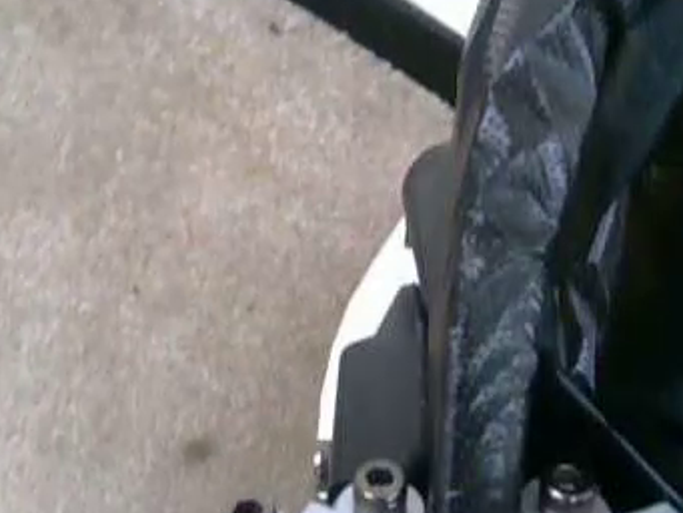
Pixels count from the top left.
Give me the depth of the spot at column 227, row 367. Report lengths in cm.
Answer: ~43.7 cm.
Along the viewing direction, how far away is the spot at column 257, row 237? Report lengths in cm.
Answer: ~48.2 cm.
i need the depth for the spot at column 201, row 341
Report lengths in cm.
Answer: ~43.8 cm.
Determine whether the spot at column 457, row 481 or the spot at column 243, row 221 is closer to the camera.
Answer: The spot at column 457, row 481.
What depth would a depth sensor at the camera report for the spot at column 43, row 335? Report lengths in cm.
Answer: ~40.6 cm.
Estimate depth: the spot at column 291, row 267. Report lengths in cm.
Answer: ~48.2 cm.
